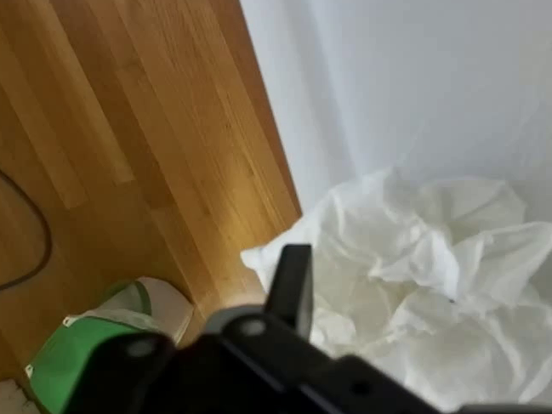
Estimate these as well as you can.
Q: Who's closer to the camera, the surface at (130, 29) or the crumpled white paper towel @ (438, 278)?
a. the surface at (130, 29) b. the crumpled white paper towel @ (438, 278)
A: b. the crumpled white paper towel @ (438, 278)
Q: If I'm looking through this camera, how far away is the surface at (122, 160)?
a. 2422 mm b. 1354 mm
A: b. 1354 mm
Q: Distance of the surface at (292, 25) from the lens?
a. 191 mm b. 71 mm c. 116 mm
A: a. 191 mm
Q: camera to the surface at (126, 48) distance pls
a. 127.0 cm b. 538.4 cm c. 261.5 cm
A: a. 127.0 cm
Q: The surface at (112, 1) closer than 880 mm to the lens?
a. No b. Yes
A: a. No
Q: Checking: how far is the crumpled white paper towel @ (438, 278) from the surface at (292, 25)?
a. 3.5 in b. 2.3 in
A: a. 3.5 in
